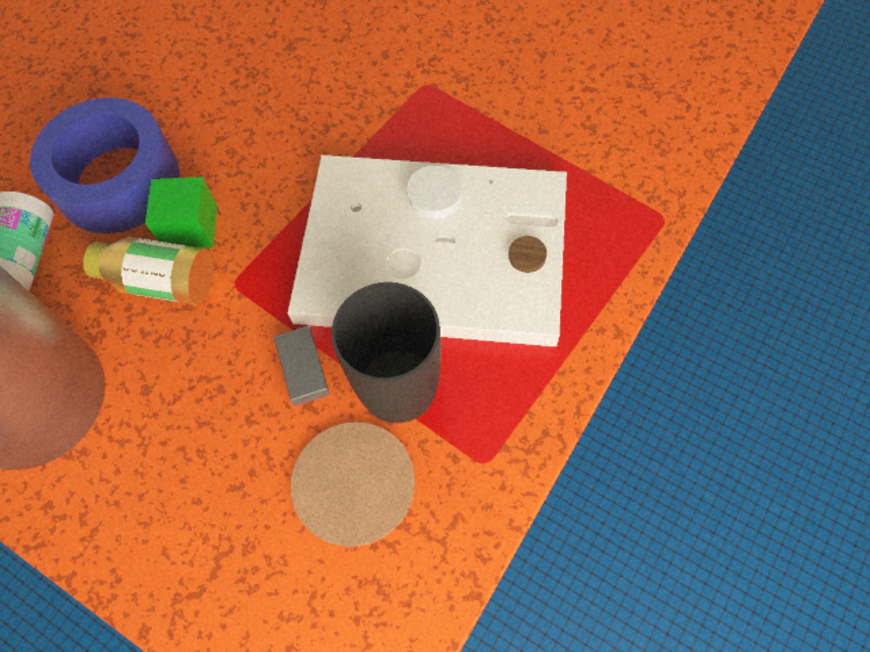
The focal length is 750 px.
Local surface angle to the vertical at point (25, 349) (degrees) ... 0°
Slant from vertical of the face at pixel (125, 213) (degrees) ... 0°
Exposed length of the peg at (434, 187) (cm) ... 1.2 centimetres
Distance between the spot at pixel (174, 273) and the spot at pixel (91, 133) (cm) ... 18.9 centimetres
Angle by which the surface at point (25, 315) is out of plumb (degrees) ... 1°
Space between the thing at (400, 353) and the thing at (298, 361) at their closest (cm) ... 2.2 centimetres
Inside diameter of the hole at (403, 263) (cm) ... 2.9 centimetres
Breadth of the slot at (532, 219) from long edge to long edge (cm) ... 1.1 centimetres
